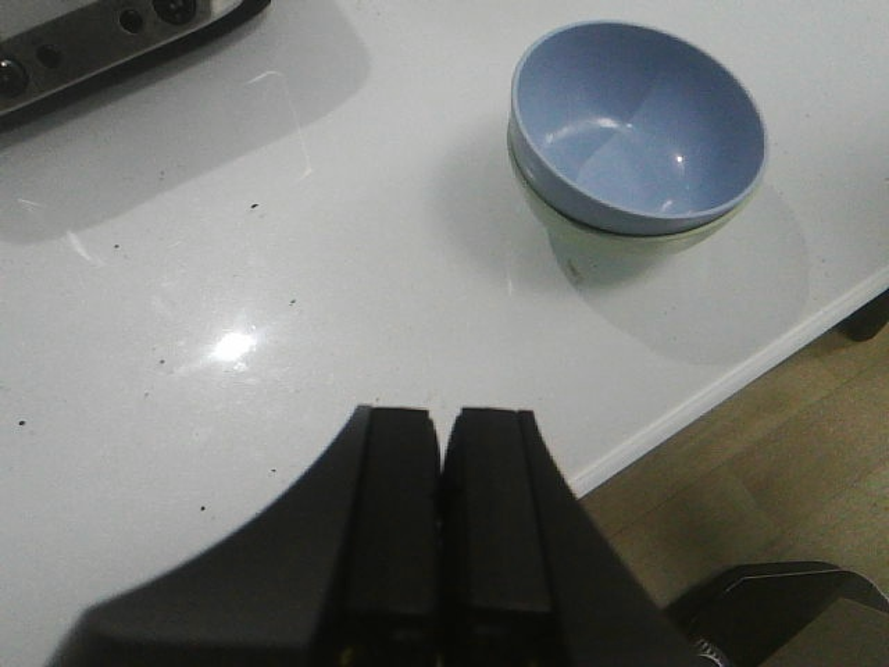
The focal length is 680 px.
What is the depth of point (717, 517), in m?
1.024
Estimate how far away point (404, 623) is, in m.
0.070
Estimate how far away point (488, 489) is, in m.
0.091
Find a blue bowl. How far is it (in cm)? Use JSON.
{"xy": [636, 135], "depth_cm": 40.3}
